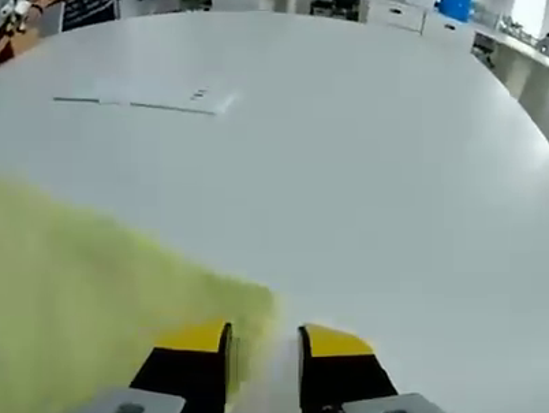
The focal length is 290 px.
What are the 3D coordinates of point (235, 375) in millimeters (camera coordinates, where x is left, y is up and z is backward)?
(17, -77, -115)

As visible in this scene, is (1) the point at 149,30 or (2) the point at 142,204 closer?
(2) the point at 142,204

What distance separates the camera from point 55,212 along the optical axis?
0.170 meters

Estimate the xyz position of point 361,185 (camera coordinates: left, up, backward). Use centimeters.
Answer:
(-6.3, 1.5, -20.3)

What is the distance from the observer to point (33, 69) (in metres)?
0.460

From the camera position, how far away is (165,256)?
153 millimetres

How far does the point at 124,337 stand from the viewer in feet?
0.385

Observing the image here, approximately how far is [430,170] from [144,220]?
224 mm

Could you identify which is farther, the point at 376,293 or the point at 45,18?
the point at 45,18

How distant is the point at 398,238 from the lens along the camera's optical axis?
17.1 centimetres

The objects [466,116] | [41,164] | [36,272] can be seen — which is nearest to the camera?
[36,272]

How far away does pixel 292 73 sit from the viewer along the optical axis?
0.342 meters

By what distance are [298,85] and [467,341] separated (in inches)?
11.79

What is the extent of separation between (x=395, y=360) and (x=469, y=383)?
1.93 inches

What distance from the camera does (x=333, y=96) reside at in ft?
0.981

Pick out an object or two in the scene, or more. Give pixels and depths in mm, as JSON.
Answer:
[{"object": "garment", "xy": [43, 300], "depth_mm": 122}, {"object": "strip", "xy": [145, 101], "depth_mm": 286}]

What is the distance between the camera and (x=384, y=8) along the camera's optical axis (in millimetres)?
1520

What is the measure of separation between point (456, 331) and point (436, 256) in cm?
5.1
